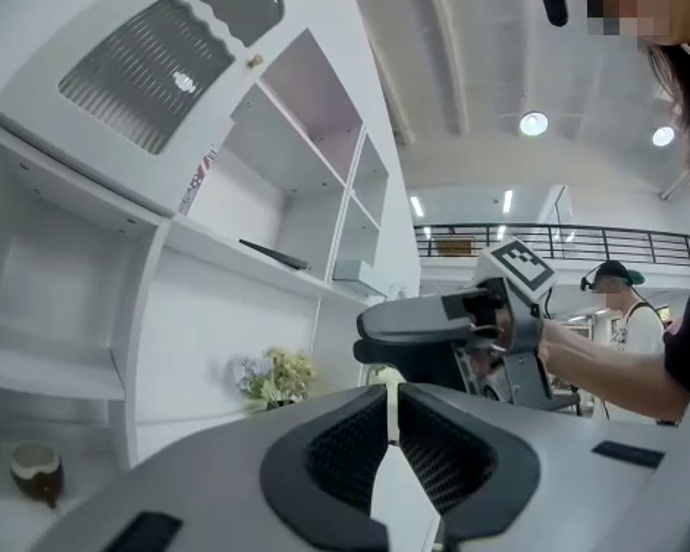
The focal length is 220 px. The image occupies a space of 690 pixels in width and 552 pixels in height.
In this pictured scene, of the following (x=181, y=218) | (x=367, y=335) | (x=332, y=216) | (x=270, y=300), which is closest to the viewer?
(x=367, y=335)

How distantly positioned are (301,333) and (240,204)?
0.537m

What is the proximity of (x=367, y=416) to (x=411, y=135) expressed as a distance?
6.115 meters

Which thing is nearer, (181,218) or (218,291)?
(181,218)

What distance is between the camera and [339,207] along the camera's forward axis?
0.679 meters

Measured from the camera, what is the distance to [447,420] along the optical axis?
67 mm

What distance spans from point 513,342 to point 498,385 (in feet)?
0.116

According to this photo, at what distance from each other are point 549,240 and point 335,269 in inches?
212.52

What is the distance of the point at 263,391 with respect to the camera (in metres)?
0.585

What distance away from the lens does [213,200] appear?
0.573 meters

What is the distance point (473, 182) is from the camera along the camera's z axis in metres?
4.539

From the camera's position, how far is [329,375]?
2.865 ft

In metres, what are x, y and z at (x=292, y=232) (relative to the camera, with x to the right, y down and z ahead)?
(-0.178, -0.146, 0.752)

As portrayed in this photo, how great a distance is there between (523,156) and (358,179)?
552.5cm

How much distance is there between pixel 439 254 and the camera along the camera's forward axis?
191.74 inches

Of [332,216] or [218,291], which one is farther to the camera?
[332,216]

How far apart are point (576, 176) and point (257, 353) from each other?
649.5 cm

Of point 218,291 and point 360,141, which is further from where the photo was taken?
point 360,141

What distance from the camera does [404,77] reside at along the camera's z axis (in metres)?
3.416

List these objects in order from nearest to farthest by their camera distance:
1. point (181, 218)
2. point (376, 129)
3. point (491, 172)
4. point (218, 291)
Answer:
point (181, 218) < point (218, 291) < point (376, 129) < point (491, 172)

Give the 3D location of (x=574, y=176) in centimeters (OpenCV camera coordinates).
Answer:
(510.0, -237.0, 317.3)

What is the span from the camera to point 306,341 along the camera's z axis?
36.41 inches

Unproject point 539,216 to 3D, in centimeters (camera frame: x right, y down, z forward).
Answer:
(567.5, -184.7, 493.2)
